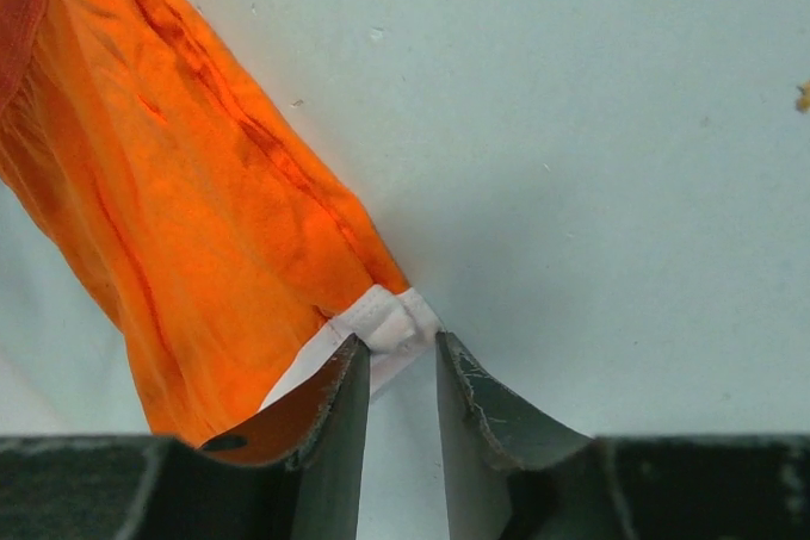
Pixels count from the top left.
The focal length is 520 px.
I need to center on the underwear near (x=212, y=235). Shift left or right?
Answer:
left
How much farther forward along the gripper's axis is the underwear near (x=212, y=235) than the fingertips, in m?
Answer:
0.035
